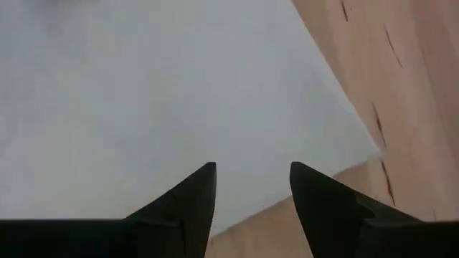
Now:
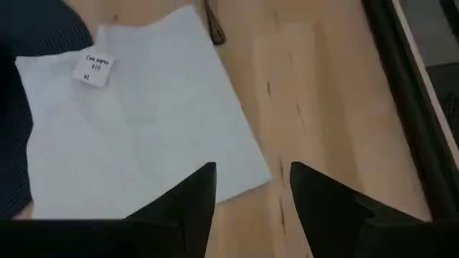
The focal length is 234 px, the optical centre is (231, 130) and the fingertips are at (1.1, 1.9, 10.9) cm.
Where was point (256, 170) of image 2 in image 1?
[350, 137]
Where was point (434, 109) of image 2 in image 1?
out of view
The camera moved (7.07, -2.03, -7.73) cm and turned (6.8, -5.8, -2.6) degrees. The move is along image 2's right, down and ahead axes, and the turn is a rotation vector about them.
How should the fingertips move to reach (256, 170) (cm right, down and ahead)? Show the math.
Same point in image 1: (350, 137)
Lens distortion: small
With the camera's turn undone = (350, 137) rotated by (-6.8, 5.8, 2.6) degrees = (382, 173)
Parallax in x = 382 − 256 = 126 px
Pixels from centre = 382 − 231 = 151 px
Depth = (focal length × move right − pixels from centre × move ahead) / parallax = (234 × 7.07 − 151 × (-7.73)) / 126 = (1654.38 − (-1167.23)) / 126 = 2821.61 / 126 = 22.4 cm
Right of the camera = (x − centre x) × depth / focal length = (256 − 231) × 22.4 / 234 = 2.4 cm
Down from the camera = (y − centre y) × depth / focal length = (170 − 130) × 22.4 / 234 = 3.8 cm
Offset = (right, down, depth) − fingertips = (2.4, 3.8, 22.4) − (1.1, 1.9, 10.9) = (1.3, 1.9, 11.5) cm
Between the fingers? no
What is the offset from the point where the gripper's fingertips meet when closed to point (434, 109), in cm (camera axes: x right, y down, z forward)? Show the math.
Same point in image 1: out of view, so can't triangulate
Depth ≈ 22.2 cm
Right of the camera ≈ 19.6 cm
Down from the camera ≈ -2.1 cm
Offset = (right, down, depth) − fingertips = (19.6, -2.1, 22.2) − (1.1, 1.9, 10.9) = (18.5, -4.0, 11.3) cm
Between the fingers? no
